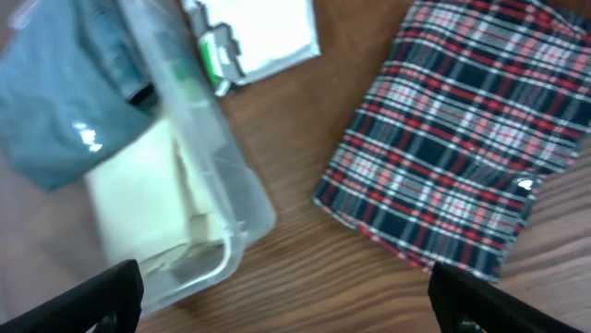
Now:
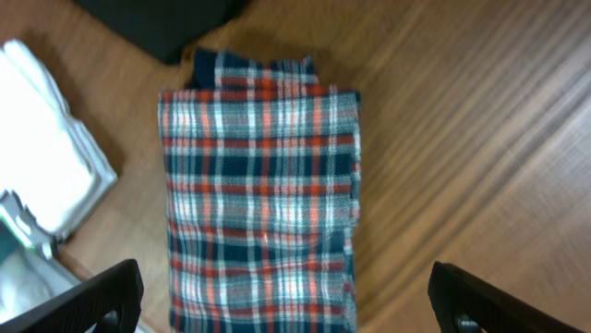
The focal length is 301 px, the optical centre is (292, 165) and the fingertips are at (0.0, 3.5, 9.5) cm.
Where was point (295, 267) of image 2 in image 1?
[471, 192]
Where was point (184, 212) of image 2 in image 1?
[398, 97]
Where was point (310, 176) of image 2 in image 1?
[544, 112]
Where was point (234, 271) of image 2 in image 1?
[417, 167]
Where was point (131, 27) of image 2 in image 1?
out of view
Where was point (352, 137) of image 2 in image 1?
out of view
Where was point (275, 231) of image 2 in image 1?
[483, 147]
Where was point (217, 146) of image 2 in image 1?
[462, 54]
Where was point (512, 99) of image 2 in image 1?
out of view
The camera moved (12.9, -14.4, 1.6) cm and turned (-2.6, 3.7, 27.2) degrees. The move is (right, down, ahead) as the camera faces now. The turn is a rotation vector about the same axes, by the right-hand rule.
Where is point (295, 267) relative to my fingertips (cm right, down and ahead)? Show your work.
Same point in image 1: (471, 192)
Lens distortion: small
Without the rotation = (471, 192) rotated by (2.6, -3.7, -27.2) degrees = (437, 101)
Parallax in y = 101 - 267 = -166 px
Pixels from centre = 101 - 165 = -64 px
Depth = (focal length · move down - pixels from centre · move ahead) / parallax = (301 · (-14.4) - (-64) · 1.6) / (-166) = (-4334.4 - (-102.4)) / (-166) = -4232 / (-166) = 25.5 cm
Right of the camera = (x - centre x) · depth / focal length = (295 - 292) · 25.5 / 301 = 0.3 cm
Down from the camera = (y - centre y) · depth / focal length = (267 - 165) · 25.5 / 301 = 8.6 cm
From the fingertips = (right, down, depth) - fingertips = (0.3, 8.6, 25.5) - (0.0, 3.5, 9.5) = (0.3, 5.1, 16.0) cm
Between the fingers? no
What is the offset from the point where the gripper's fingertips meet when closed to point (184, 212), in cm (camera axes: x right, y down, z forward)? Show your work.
Same point in image 1: (398, 97)
Lens distortion: small
Without the rotation = (398, 97) rotated by (2.6, -3.7, -27.2) degrees = (333, 48)
Parallax in y = 48 - 212 = -164 px
Pixels from centre = 48 - 165 = -117 px
Depth = (focal length · move down - pixels from centre · move ahead) / parallax = (301 · (-14.4) - (-117) · 1.6) / (-164) = (-4334.4 - (-187.2)) / (-164) = -4147.2 / (-164) = 25.3 cm
Right of the camera = (x - centre x) · depth / focal length = (184 - 292) · 25.3 / 301 = -9.1 cm
Down from the camera = (y - centre y) · depth / focal length = (212 - 165) · 25.3 / 301 = 4.0 cm
From the fingertips = (right, down, depth) - fingertips = (-9.1, 4.0, 25.3) - (0.0, 3.5, 9.5) = (-9.1, 0.5, 15.8) cm
Between the fingers? no
